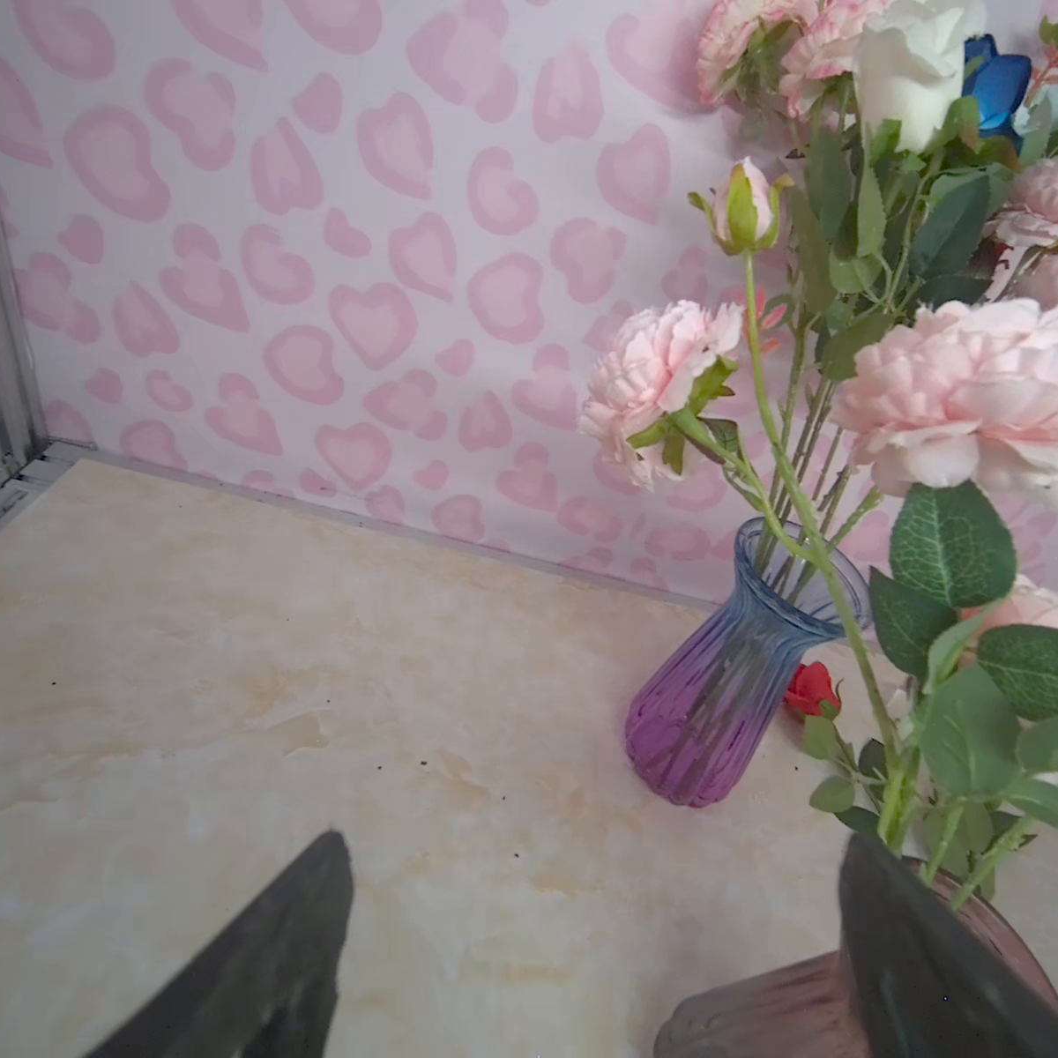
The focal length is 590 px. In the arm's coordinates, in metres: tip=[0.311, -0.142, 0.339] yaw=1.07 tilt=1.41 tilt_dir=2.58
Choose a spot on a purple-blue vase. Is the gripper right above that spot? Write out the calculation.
Purple-blue vase: at (704, 711)
Spot straight below the gripper: below the picture
Error right in the picture ~ 0.181 m
Error up in the picture ~ 0.242 m
Picture right, in the arm's axes = (cos(yaw), sin(yaw)) = (cos(1.07), sin(1.07)) = (0.480, 0.877)
Picture up, in the arm's axes = (-sin(yaw), cos(yaw)) = (-0.877, 0.480)
Move = error right * picture right + error up * picture up = 0.181 * (0.480, 0.877) + 0.242 * (-0.877, 0.480) = (-0.125, 0.275) m
New position = tip + move = (0.311, -0.142) + (-0.125, 0.275) = (0.186, 0.133) m
Distance to move = sqrt((-0.125)**2 + 0.275**2) = 0.302 m
Lined up (within 0.02 m)? 0.302 >= 0.02, so no
